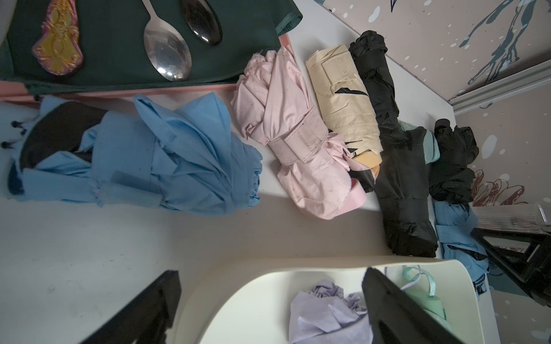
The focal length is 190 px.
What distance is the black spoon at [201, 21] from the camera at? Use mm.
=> approx. 204mm
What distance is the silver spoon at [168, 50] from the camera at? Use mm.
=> approx. 181mm
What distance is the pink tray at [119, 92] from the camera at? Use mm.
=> approx. 154mm
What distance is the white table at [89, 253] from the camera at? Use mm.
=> approx. 136mm
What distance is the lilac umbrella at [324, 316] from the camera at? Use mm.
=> approx. 169mm
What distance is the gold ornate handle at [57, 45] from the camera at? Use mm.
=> approx. 141mm
